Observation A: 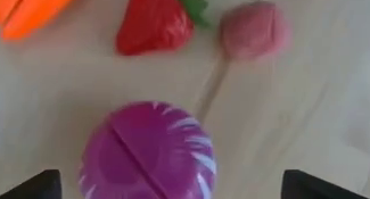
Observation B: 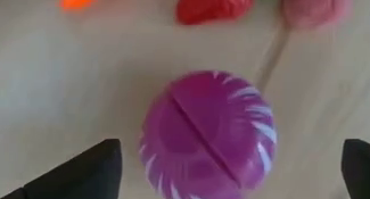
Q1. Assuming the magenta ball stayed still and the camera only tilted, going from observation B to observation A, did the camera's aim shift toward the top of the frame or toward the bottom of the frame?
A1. toward the top of the frame

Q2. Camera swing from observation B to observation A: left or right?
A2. right

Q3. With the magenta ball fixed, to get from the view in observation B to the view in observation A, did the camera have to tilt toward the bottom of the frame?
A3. no

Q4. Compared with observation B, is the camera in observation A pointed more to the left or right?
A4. right

